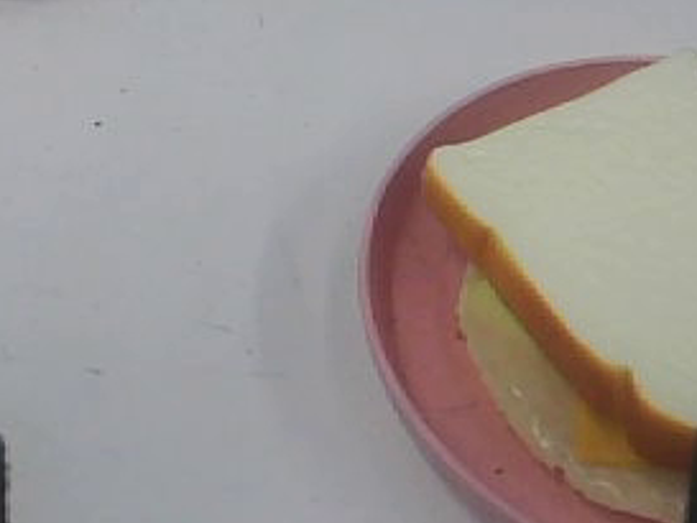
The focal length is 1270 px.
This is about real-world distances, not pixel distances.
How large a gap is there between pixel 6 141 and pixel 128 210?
0.061 metres

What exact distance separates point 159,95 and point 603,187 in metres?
0.191

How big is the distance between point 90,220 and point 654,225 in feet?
0.658

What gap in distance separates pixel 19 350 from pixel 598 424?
19.1 centimetres

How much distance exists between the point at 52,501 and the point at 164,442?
0.038m

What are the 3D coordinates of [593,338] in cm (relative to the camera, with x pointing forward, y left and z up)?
(36.3, -6.9, -2.2)

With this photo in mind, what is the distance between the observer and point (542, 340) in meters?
0.380

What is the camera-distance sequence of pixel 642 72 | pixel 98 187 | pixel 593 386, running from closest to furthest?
1. pixel 593 386
2. pixel 642 72
3. pixel 98 187

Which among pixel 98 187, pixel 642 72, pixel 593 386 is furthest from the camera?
pixel 98 187

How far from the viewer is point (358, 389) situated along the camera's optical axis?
1.377 ft

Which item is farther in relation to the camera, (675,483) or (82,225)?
(82,225)

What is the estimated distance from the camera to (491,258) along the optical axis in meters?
0.393

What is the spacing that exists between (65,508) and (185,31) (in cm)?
21.7

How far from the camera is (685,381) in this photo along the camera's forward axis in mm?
355

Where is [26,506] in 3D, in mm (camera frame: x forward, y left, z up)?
(393, 98, -74)

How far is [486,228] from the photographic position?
39.1 centimetres

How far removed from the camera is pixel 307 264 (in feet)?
1.477

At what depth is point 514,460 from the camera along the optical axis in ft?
1.300

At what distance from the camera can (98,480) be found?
39.8 centimetres

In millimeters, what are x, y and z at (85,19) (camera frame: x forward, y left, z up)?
(529, 110, 102)

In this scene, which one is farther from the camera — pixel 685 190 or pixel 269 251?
pixel 269 251

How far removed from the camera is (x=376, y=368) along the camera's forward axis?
39.2 cm
